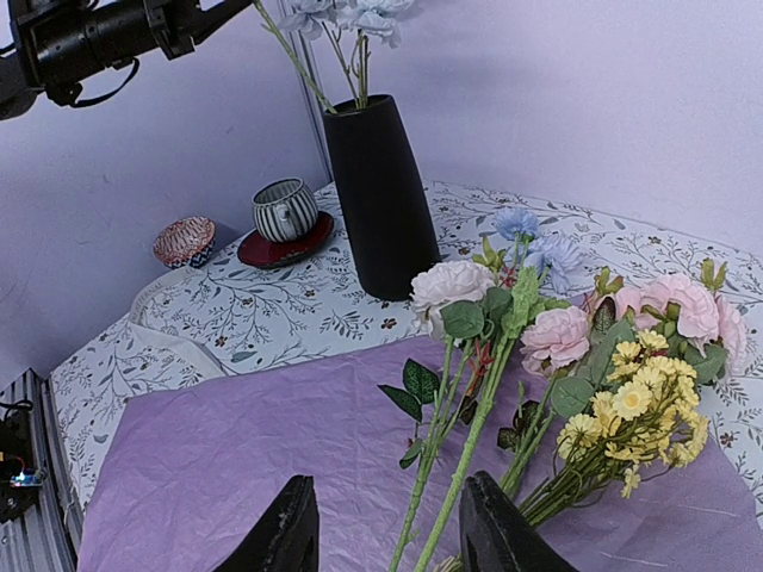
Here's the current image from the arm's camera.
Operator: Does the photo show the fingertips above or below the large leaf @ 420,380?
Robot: In the photo, the fingertips are below the large leaf @ 420,380.
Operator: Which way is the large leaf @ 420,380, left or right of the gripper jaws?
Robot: Pretty sure it's right.
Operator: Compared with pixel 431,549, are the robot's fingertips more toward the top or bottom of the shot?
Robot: The robot's fingertips are closer to the top edge than pixel 431,549.
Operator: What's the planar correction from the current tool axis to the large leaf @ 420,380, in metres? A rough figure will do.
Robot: It's 0.03 metres to the right and 0.11 metres down.
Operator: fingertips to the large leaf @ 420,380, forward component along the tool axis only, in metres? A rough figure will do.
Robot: Roughly 0.19 metres.
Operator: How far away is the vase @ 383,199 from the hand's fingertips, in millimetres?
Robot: roughly 318 millimetres
